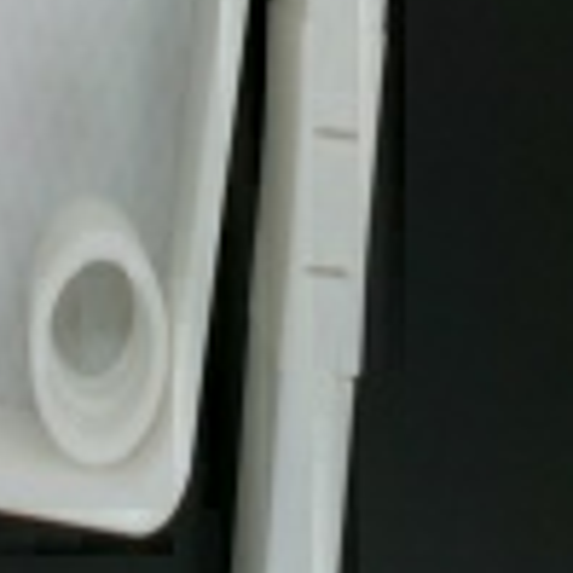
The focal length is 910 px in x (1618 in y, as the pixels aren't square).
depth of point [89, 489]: About 221 millimetres.
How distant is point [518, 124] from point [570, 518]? About 77 millimetres.
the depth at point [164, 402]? About 227 millimetres.
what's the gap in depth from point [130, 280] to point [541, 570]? About 67 millimetres.
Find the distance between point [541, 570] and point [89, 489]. About 153 millimetres.
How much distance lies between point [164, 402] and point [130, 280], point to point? About 21 millimetres.
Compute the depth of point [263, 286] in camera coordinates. About 246 millimetres.
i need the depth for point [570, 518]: About 300 millimetres.
